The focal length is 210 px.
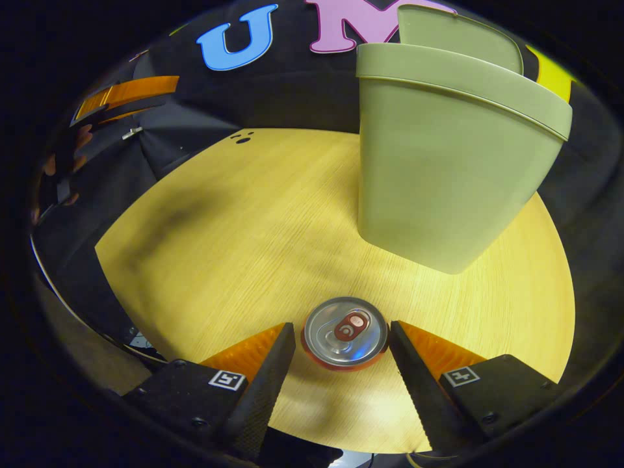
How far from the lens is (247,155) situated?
1.801ft

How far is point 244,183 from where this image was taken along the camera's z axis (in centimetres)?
44.3

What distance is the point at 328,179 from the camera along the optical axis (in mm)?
408

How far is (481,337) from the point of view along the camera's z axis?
0.513 feet

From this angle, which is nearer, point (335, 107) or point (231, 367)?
point (231, 367)

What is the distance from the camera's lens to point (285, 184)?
41.7cm

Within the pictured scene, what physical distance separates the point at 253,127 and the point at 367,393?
940 millimetres

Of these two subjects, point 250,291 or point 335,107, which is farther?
point 335,107

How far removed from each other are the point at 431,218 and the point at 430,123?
0.11m

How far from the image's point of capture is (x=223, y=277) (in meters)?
0.28

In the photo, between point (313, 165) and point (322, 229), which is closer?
point (322, 229)

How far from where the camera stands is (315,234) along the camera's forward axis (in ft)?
1.02

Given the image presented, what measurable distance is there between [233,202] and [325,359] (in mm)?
374

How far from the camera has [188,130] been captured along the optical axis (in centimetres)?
70.9

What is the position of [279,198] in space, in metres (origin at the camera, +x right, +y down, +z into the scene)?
(-0.062, -0.075, 0.386)

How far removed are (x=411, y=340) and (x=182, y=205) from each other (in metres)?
0.52

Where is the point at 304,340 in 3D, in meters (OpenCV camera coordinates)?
(-0.007, 0.075, 0.114)

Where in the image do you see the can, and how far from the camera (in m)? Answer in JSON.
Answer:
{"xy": [345, 332], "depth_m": 0.111}
